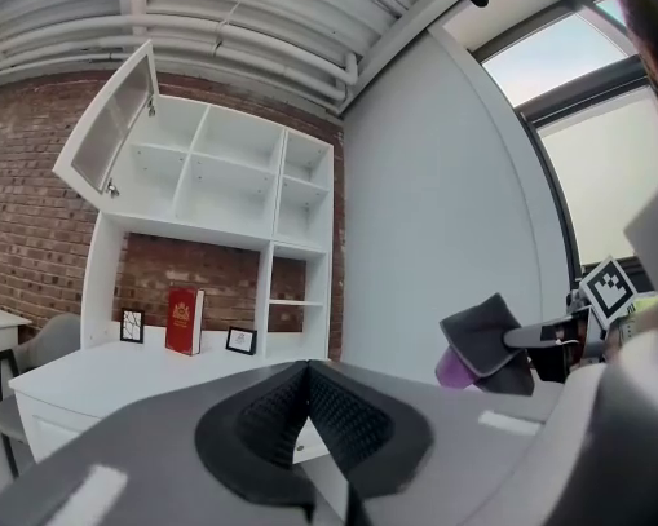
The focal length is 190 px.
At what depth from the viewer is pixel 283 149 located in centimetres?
90.6

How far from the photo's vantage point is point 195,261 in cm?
87.4

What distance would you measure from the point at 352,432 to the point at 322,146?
127.5cm

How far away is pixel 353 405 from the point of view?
7.0 cm

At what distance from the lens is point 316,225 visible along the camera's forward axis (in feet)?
3.603

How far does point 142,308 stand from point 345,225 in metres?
1.377

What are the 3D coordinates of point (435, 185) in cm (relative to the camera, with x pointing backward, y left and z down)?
(-92.4, -55.3, -40.1)

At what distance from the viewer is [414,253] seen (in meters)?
0.980

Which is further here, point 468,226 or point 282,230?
point 282,230

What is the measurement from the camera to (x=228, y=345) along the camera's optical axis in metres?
0.811

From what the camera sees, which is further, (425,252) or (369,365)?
(369,365)

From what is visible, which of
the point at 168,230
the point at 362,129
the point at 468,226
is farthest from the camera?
the point at 362,129

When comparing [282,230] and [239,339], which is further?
[282,230]

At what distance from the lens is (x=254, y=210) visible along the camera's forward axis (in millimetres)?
1022

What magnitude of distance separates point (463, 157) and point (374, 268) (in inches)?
30.39

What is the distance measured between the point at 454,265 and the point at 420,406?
0.914 m

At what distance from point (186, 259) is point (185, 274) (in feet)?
0.265

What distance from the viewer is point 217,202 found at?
0.917 meters

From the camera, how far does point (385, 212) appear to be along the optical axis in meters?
1.173

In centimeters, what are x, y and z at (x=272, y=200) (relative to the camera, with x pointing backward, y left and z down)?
(-84.8, 25.7, -28.7)

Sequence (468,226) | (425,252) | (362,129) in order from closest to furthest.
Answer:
(468,226) → (425,252) → (362,129)

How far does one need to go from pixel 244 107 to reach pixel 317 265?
133.2cm

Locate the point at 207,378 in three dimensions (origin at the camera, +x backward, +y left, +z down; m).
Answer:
(-0.477, 0.366, 0.355)
